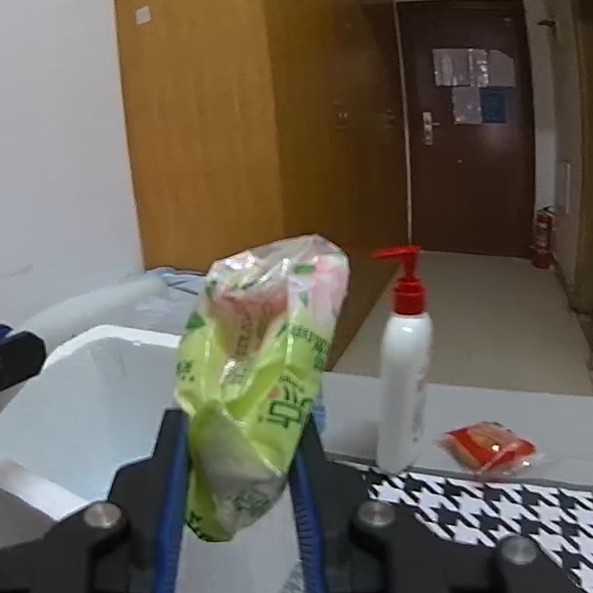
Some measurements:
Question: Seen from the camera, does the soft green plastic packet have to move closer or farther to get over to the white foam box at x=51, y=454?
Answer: Farther.

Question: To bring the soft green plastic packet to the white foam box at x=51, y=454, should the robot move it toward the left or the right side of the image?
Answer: Left.

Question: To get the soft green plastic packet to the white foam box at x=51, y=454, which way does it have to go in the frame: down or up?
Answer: Down.

